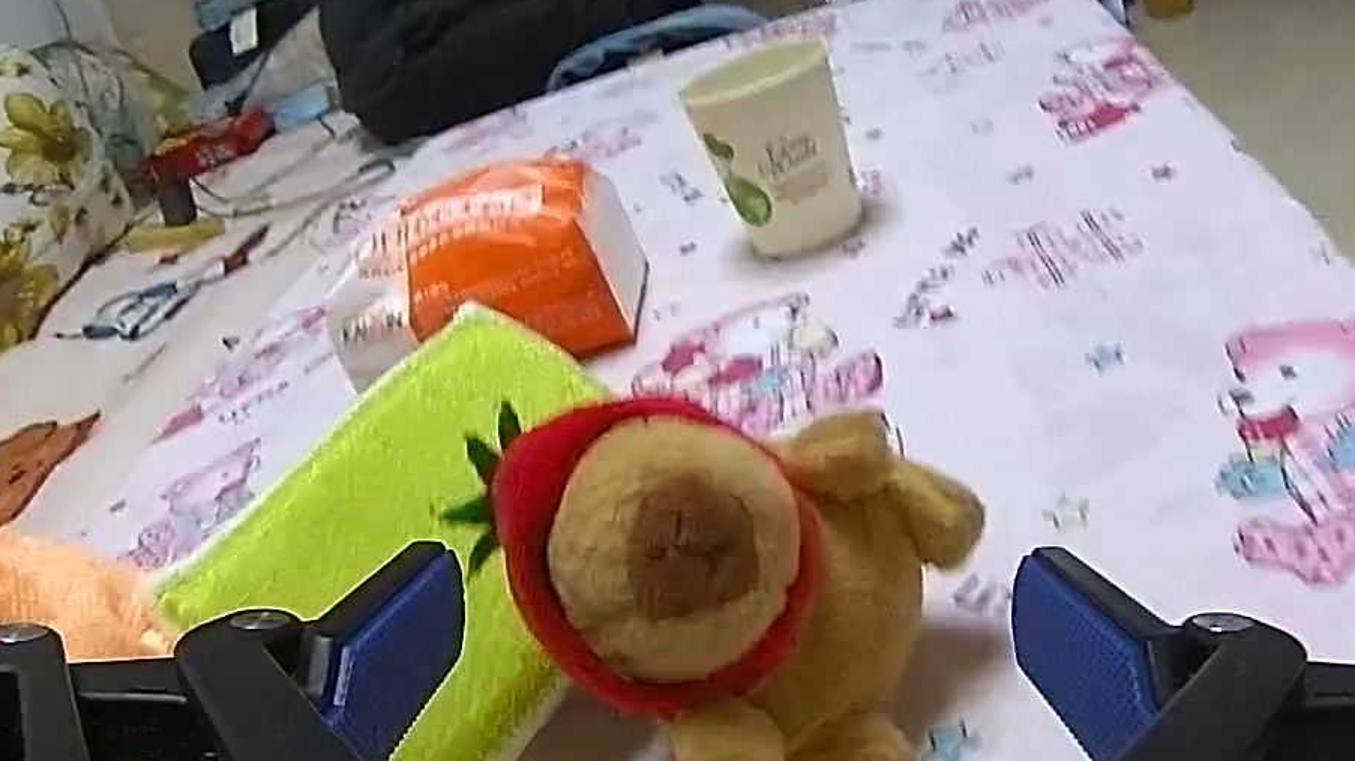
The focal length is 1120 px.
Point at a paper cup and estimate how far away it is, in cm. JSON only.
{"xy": [764, 113], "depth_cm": 40.7}
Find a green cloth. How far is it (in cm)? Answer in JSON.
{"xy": [380, 485], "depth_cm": 20.5}
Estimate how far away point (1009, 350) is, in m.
0.330
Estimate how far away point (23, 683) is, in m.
0.071
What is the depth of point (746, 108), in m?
0.405
